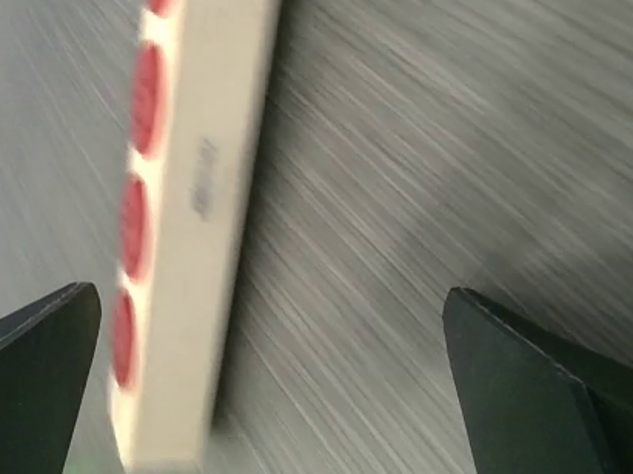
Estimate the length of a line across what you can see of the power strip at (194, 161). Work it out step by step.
Actual size ≈ 4.2 cm
Edge pixels: (129, 152), (249, 170)
Size in pixels = √((249 − 129)² + (170 − 152)²) = 121 px
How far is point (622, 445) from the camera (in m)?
0.072
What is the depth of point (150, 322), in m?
0.204
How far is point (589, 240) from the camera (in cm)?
12.5
